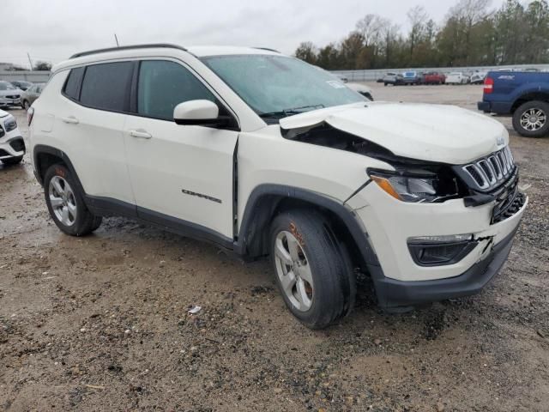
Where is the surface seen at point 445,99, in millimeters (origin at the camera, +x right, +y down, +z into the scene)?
(9158, -5669, 23578)

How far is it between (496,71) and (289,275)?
29.1ft

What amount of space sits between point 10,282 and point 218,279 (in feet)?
5.91

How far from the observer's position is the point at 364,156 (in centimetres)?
236

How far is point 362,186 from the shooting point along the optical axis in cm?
231

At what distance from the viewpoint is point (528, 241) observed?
163 inches

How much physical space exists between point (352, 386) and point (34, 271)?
3062 mm

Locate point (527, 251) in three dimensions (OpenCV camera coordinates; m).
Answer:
(2.25, 0.41, 3.92)

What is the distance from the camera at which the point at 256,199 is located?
281cm

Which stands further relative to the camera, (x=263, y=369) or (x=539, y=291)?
(x=539, y=291)

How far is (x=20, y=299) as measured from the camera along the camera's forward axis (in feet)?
11.4

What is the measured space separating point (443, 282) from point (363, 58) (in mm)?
78003

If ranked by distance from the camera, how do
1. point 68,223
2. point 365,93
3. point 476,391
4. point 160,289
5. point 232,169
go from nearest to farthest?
point 476,391, point 232,169, point 160,289, point 68,223, point 365,93

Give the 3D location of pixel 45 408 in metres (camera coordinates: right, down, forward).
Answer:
(-1.20, 1.06, 2.31)

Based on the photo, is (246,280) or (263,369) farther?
(246,280)

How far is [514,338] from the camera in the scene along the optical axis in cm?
273

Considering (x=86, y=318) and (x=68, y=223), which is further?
(x=68, y=223)

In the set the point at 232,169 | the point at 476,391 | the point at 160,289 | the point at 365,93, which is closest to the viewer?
the point at 476,391

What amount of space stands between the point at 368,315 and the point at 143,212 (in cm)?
204

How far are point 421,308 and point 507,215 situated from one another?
88 centimetres

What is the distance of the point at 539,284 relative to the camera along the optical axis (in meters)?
3.35

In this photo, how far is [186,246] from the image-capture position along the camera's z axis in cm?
432

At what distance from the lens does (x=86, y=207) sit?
14.6 ft
